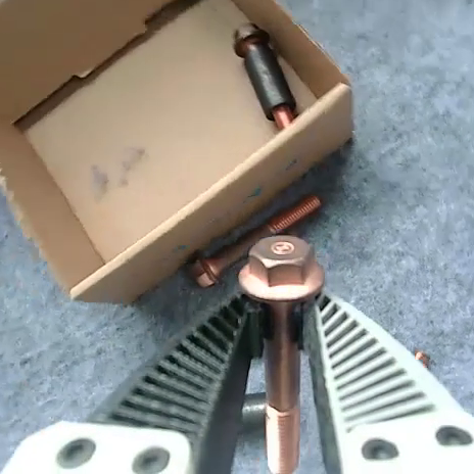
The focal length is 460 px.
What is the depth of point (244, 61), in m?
0.249
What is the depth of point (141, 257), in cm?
20.2
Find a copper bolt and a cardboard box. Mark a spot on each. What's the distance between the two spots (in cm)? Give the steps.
Copper bolt: at (281, 269), depth: about 11.2 cm
Cardboard box: at (221, 212), depth: about 21.4 cm
Gap in the image plane: about 3.5 cm
Depth gap = 21.4 - 11.2 = 10.2 cm
Total distance = sqrt(gap in the image plane^2 + depth gap^2) = sqrt(3.5^2 + 10.2^2) = 10.8 cm
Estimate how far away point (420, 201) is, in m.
0.233
